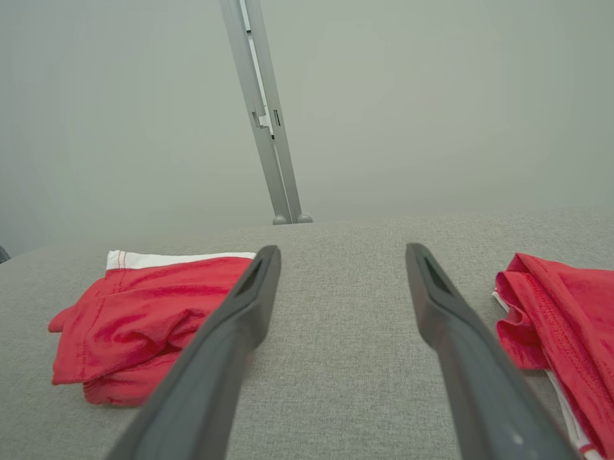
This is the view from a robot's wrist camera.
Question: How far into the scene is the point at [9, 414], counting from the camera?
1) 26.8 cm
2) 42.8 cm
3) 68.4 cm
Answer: 1

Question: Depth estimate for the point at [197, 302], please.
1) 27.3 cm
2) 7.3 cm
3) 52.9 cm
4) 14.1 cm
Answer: 1

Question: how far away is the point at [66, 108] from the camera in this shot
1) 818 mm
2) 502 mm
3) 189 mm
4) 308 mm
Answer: 1

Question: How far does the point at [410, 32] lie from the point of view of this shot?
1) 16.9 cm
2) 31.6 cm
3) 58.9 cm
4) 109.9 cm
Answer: 3

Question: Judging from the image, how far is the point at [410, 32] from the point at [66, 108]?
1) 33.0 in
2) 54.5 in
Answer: 1

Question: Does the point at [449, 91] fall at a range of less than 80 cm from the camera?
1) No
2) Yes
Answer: 2

